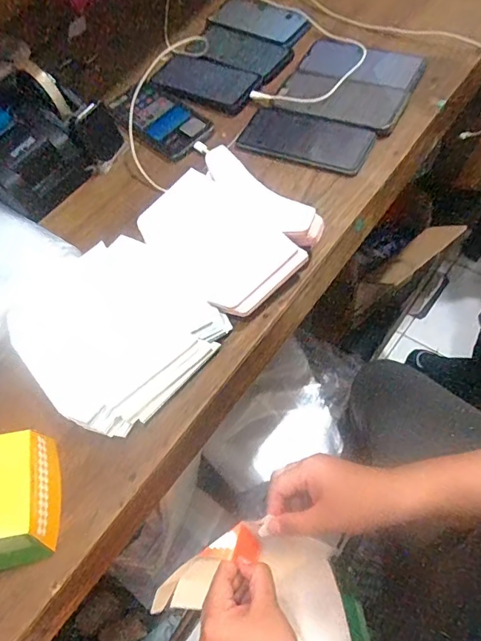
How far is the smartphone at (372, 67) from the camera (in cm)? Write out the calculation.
Opposite edges: (306, 54), (422, 75)
Real size across the view ≈ 16.1 cm
Apparent size = √((422 − 306)² + (75 − 54)²) = 118 px
Focal length ≈ 460 px
Distance from the camera = focal length × real size ÷ apparent size = 460 × 16.1 ÷ 118 = 62.8 cm
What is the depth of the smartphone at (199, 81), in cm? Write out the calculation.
Opposite edges: (157, 71), (249, 99)
Real size across the view ≈ 14.0 cm
Apparent size = √((249 − 157)² + (99 − 71)²) = 96 px
Distance from the camera = focal length × real size ÷ apparent size = 460 × 14.0 ÷ 96 = 67.1 cm
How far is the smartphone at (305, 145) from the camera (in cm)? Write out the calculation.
Opposite edges: (246, 125), (368, 154)
Real size across the view ≈ 15.9 cm
Apparent size = √((368 − 246)² + (154 − 125)²) = 125 px
Distance from the camera = focal length × real size ÷ apparent size = 460 × 15.9 ÷ 125 = 58.5 cm
